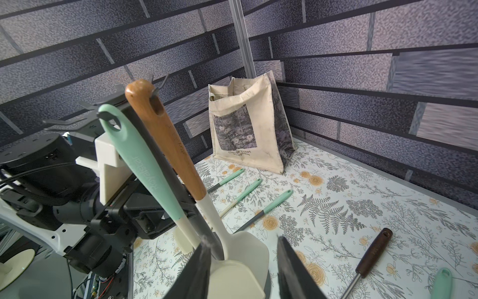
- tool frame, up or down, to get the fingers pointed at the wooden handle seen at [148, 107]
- Up.
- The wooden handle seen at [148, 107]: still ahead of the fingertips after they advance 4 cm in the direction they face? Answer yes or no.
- Yes.
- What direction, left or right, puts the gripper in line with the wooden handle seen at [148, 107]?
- Left.
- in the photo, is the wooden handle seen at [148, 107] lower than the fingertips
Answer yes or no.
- No.
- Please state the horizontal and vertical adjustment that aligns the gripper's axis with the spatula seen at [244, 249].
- 0.4 cm right / 17.8 cm down.
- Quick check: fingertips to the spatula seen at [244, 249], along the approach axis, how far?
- Around 12.1 cm.
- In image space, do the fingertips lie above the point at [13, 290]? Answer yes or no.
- Yes.
